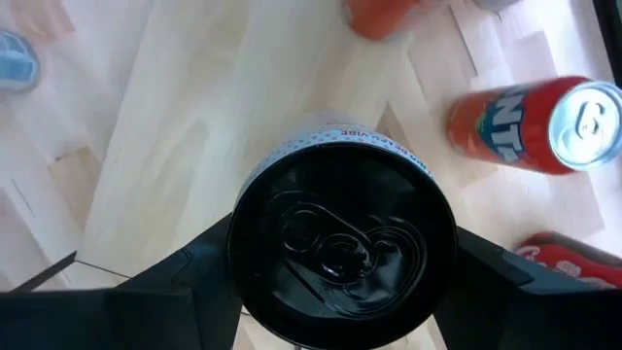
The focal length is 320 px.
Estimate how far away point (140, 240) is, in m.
0.26
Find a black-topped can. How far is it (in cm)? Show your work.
Position in the image: (342, 233)
Edges: (229, 236), (455, 236)
Span in the image = 455 - 229 = 226 px
Actual span ≈ 5.5 cm
Depth = focal length · actual span / span in the image = 320 · 5.5 / 226 = 7.8 cm
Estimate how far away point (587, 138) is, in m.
0.19
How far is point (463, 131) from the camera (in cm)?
27.5
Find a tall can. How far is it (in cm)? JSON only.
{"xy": [540, 126], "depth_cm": 19.5}
